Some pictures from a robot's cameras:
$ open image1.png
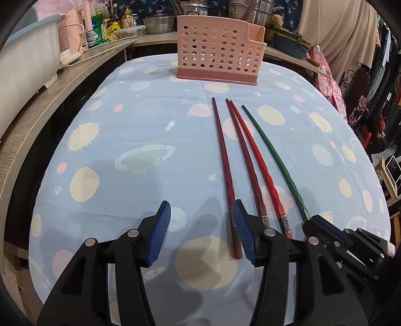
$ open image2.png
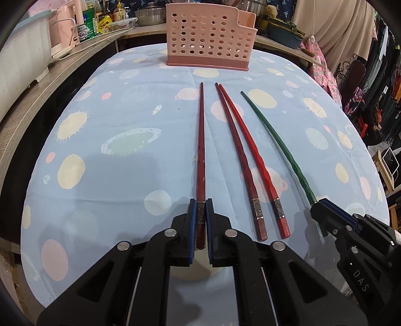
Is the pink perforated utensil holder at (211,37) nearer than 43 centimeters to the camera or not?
yes
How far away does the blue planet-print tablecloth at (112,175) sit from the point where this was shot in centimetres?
I'd say 14 centimeters.
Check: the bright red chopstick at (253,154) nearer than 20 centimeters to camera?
yes
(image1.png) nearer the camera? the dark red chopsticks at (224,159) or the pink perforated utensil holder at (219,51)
Closer: the dark red chopsticks
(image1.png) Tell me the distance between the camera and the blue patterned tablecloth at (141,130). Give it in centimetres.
About 20 centimeters.
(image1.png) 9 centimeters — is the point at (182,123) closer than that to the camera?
no
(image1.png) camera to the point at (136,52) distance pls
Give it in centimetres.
Its depth is about 55 centimeters.
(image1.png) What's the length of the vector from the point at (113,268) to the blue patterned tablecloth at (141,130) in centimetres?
approx 17 centimeters
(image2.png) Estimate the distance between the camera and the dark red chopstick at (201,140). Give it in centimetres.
It's 17 centimeters away.
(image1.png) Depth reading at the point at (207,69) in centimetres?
I'd say 28 centimeters.
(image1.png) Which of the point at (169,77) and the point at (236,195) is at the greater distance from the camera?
The point at (169,77).
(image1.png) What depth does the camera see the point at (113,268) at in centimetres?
I'd estimate 10 centimeters.
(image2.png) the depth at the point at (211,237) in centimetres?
The depth is 8 centimeters.
